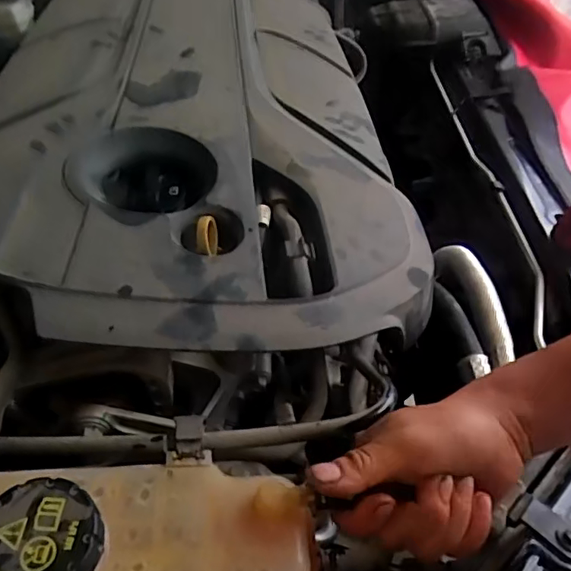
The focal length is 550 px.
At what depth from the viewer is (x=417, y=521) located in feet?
1.006

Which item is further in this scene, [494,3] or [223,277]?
[494,3]

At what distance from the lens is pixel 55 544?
278 mm

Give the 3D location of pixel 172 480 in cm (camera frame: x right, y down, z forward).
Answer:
(-7.1, 12.3, 33.3)

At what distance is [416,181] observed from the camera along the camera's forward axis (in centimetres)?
81.7

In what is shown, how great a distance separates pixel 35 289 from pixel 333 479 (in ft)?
0.796

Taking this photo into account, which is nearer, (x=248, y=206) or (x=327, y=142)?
(x=248, y=206)

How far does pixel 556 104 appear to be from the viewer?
777mm

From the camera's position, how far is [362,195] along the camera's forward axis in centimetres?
50.9

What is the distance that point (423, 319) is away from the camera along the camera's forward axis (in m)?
0.485

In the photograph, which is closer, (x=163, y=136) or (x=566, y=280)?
(x=163, y=136)

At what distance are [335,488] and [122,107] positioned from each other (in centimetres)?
41.2

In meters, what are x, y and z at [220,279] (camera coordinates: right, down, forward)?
(-0.050, -0.004, 0.413)

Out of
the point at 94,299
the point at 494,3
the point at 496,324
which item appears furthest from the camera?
the point at 494,3

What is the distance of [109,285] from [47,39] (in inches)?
15.06

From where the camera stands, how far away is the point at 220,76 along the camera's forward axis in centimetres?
59.5

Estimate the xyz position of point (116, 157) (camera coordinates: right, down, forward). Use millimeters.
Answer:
(-156, -117, 511)

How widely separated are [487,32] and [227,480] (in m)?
0.844

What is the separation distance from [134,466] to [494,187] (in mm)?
558

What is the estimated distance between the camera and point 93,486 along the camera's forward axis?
0.325m

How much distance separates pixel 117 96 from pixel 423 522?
0.467 metres

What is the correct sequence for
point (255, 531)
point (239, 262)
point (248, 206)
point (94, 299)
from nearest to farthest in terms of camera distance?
point (255, 531) < point (94, 299) < point (239, 262) < point (248, 206)

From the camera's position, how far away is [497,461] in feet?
1.087
